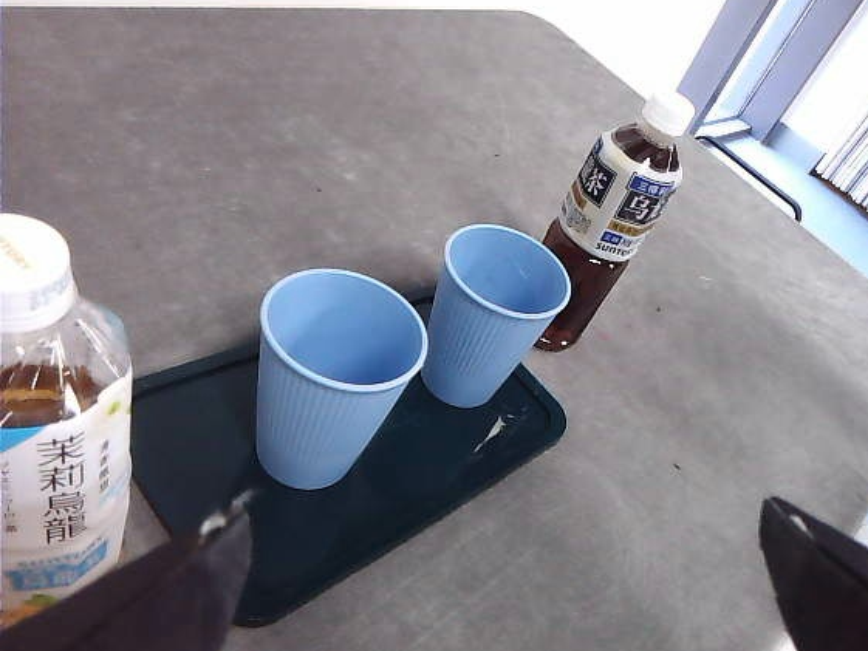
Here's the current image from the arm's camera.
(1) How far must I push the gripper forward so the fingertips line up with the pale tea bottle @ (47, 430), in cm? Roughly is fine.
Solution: 8 centimetres
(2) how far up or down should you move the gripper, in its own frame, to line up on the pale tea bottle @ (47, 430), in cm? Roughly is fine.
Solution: 2 centimetres down
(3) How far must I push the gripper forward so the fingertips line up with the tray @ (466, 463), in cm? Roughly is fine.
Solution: 30 centimetres
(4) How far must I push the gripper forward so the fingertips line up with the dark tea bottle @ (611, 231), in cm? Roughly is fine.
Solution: 38 centimetres
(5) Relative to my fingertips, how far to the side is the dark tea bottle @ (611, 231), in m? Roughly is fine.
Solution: 0.07 metres to the right
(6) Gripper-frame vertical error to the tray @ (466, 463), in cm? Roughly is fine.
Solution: 16 centimetres down
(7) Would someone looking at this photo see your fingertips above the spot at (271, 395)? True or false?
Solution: false
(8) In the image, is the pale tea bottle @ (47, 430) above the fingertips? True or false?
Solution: true
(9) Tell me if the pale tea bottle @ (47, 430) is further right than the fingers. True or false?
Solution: false
